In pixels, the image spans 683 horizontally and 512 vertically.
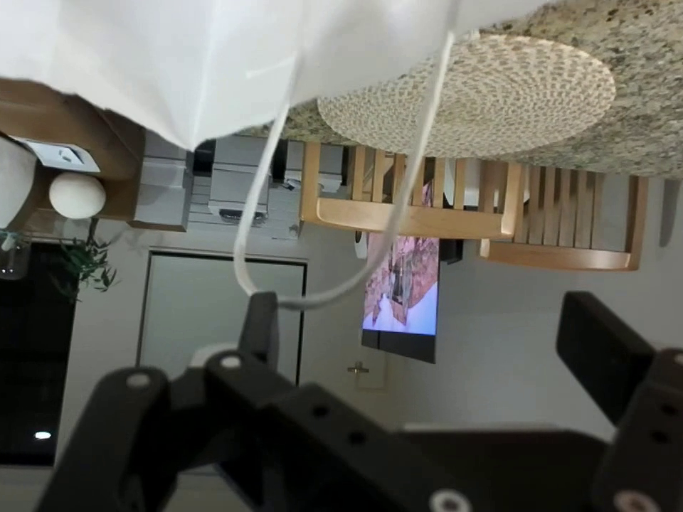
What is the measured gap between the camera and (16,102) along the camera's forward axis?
204.2cm

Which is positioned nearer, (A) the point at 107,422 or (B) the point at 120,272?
(A) the point at 107,422

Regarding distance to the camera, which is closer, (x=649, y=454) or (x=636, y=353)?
(x=649, y=454)

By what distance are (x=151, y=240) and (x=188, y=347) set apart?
872 millimetres

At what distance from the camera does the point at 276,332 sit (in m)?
0.141

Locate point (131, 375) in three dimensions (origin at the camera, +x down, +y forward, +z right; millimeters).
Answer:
(24, 105, -43)

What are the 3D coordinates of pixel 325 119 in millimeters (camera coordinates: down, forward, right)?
(-199, 756, -24)

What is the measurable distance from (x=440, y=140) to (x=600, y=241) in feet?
3.268

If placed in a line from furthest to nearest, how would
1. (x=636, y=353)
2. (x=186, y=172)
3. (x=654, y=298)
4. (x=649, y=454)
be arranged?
1. (x=186, y=172)
2. (x=654, y=298)
3. (x=636, y=353)
4. (x=649, y=454)

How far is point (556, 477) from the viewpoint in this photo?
8.5 centimetres

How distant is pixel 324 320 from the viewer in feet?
12.872

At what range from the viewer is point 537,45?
537mm

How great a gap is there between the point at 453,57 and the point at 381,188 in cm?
54.6

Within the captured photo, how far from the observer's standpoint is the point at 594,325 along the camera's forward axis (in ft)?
0.462

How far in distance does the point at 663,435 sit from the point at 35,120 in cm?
264.4

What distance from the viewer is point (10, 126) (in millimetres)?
2321

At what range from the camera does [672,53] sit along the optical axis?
0.552 meters

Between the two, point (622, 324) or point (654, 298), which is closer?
point (622, 324)

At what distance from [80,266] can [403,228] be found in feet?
10.352

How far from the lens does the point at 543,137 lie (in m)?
0.779

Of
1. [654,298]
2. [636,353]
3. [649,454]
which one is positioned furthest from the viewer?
[654,298]

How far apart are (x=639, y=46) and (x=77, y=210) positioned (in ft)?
10.139

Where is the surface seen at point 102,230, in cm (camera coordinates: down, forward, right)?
(-18.8, 381.9, -177.7)
